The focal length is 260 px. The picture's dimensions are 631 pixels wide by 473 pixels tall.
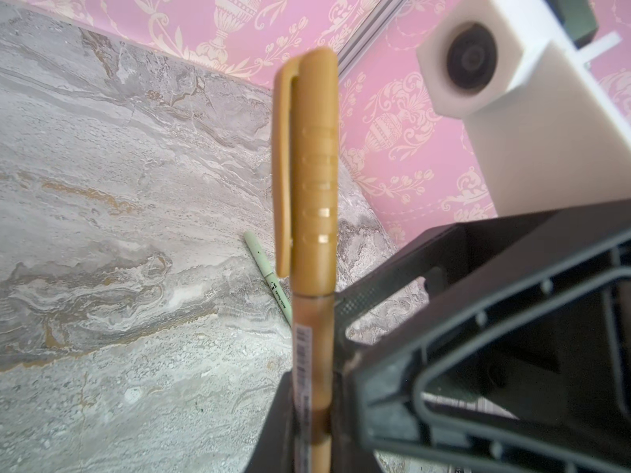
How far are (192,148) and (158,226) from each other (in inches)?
5.14

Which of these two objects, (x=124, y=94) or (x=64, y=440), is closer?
(x=64, y=440)

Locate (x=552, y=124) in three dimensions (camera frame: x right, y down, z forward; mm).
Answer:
(78, -35, 88)

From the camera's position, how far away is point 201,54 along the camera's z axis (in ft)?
1.553

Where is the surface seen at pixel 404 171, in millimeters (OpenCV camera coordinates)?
(224, -154, 667)

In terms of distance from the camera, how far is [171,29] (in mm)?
412

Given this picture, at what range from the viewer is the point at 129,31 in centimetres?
38.0

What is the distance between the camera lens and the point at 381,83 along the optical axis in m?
0.657

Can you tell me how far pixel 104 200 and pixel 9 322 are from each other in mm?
111

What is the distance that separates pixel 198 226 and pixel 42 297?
137 millimetres

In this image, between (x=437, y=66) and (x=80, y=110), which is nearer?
(x=437, y=66)

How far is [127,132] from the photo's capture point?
29.4cm

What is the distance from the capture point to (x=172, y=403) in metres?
0.205

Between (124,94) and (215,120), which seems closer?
(124,94)

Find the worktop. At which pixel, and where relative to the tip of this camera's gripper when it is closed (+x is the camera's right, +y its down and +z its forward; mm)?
[103, 205], offset (-193, -75, 144)

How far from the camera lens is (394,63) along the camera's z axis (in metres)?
0.632

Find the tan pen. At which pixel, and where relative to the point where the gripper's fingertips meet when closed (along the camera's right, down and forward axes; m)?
(318, 324), offset (0.001, -0.028, -0.029)

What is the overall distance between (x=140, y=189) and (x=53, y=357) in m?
0.155

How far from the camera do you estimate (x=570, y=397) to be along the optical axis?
0.231ft
